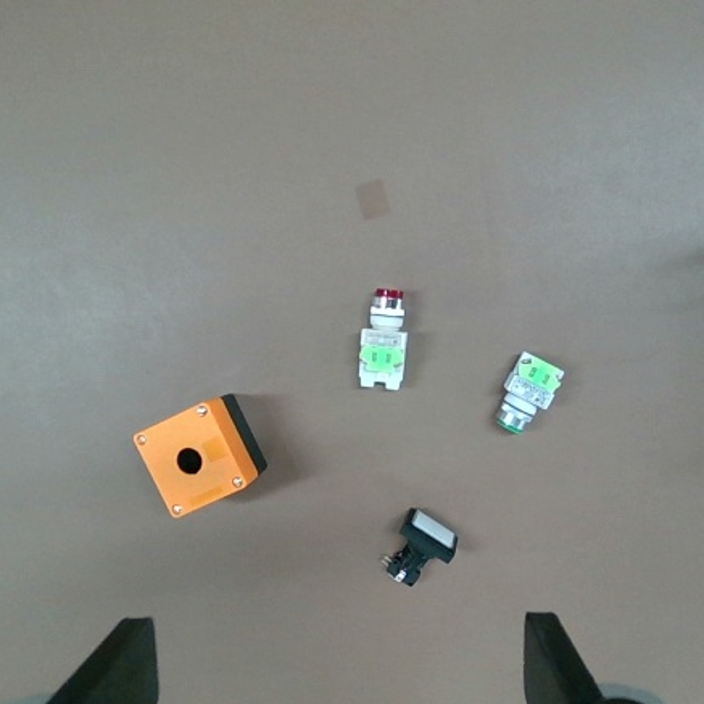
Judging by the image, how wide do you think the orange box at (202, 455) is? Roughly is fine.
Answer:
Roughly 9 centimeters
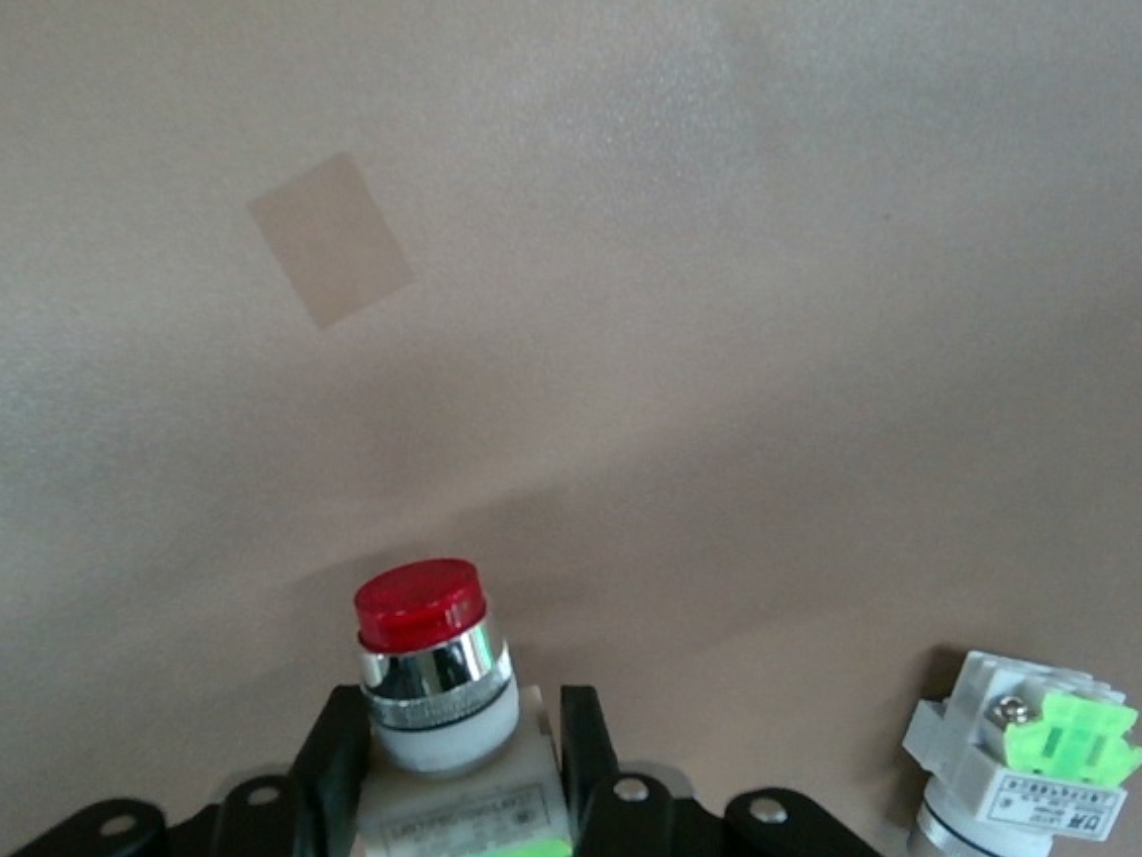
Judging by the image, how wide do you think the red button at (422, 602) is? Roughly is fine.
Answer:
Roughly 2 centimeters
